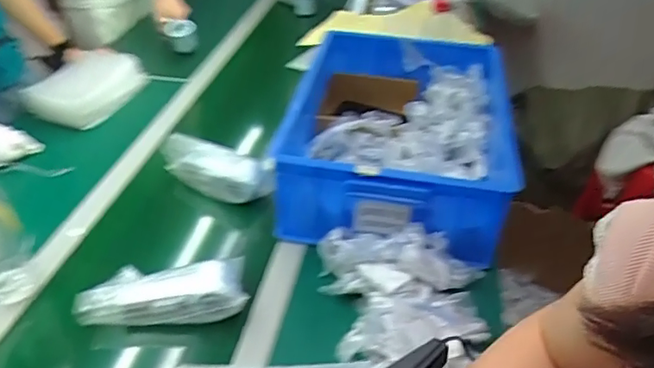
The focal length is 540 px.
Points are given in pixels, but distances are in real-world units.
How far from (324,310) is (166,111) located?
774mm

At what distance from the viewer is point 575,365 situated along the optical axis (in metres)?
0.417

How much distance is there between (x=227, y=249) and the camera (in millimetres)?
1034

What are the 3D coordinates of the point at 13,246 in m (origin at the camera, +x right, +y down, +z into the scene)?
(-0.432, 0.086, 0.745)

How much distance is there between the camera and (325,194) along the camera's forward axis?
2.507 ft

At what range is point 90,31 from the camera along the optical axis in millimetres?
1444

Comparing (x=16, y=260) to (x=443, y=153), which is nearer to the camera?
(x=16, y=260)

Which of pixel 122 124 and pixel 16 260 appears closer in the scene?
pixel 16 260

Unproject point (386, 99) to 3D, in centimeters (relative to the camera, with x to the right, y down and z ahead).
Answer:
(12.9, -18.4, 118.3)

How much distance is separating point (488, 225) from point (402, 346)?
0.755 feet

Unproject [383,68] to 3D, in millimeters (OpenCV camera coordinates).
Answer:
(113, -230, 1078)

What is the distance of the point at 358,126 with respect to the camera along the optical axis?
88.8 centimetres

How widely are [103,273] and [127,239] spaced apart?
7.7 centimetres

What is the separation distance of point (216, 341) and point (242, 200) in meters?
0.253

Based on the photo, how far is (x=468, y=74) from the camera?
104.2cm

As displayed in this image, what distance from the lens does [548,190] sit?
175.1 centimetres

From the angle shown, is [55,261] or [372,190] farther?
[55,261]

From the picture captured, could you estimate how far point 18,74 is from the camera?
117.3cm

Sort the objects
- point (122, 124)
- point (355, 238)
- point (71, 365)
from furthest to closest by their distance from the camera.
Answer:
point (122, 124), point (71, 365), point (355, 238)

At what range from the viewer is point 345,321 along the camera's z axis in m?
0.738

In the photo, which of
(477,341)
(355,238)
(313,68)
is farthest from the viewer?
(313,68)

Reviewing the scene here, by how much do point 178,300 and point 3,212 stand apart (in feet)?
0.846

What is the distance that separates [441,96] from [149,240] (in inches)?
23.61
